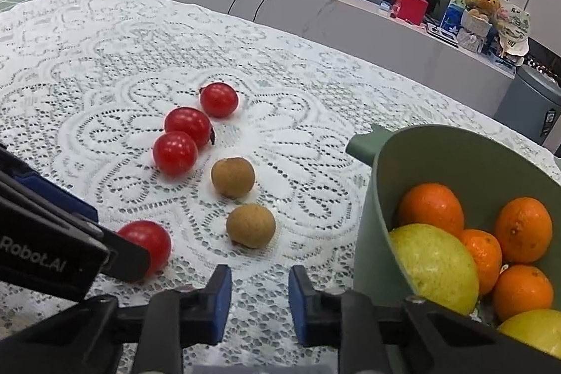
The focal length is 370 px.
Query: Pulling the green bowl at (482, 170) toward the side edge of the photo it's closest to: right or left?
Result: Right
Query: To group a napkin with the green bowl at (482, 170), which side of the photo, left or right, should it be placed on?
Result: Right
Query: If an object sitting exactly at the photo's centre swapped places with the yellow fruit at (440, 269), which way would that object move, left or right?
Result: Right
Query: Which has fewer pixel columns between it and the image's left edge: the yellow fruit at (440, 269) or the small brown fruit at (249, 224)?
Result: The small brown fruit
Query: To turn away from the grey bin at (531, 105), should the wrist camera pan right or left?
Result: Left
